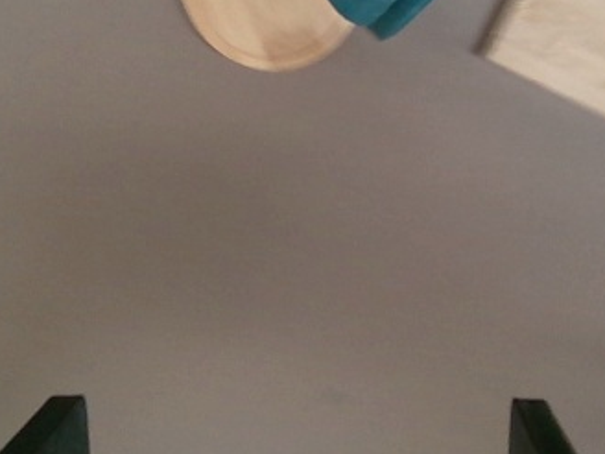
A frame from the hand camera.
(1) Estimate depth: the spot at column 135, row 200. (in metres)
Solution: 0.586 m.
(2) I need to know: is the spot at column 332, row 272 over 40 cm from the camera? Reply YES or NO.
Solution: YES.
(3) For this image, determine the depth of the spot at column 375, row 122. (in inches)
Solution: 23.6 in.
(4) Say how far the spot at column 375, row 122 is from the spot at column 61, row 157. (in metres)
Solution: 0.253 m.
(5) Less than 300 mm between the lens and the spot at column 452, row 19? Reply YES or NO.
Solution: NO.
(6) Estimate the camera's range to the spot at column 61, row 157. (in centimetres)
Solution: 55.9 cm.
